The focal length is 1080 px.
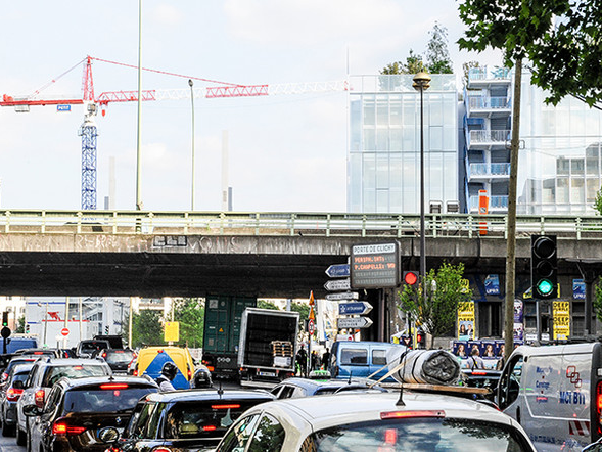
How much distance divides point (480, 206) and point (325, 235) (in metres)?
24.3

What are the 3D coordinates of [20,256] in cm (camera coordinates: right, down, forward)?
(-1098, 118, 4231)

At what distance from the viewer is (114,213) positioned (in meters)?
41.7

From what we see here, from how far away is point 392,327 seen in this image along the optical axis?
1726 inches

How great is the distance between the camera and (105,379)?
529 inches

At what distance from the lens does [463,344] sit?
3869cm

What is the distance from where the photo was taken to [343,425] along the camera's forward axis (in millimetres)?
5250

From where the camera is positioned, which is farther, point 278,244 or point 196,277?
point 196,277

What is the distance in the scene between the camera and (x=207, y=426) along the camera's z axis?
32.1 feet

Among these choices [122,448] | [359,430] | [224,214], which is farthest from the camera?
[224,214]

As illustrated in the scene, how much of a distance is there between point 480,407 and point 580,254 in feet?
125

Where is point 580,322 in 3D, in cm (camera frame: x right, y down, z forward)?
(1165, 403, 4543)

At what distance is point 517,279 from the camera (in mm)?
45643

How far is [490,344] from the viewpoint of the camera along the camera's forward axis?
39327mm

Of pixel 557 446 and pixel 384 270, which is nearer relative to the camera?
pixel 557 446

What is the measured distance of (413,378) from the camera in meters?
12.7

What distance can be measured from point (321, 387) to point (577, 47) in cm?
540

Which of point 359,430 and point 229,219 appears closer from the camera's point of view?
point 359,430

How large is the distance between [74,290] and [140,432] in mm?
51765

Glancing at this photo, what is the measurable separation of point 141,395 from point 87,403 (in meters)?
0.71

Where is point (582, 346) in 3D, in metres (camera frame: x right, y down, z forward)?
(3.15, 1.35, 12.19)

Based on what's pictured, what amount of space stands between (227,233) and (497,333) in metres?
12.4

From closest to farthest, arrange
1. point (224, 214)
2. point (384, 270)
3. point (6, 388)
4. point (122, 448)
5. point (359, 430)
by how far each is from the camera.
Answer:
point (359, 430) < point (122, 448) < point (6, 388) < point (384, 270) < point (224, 214)
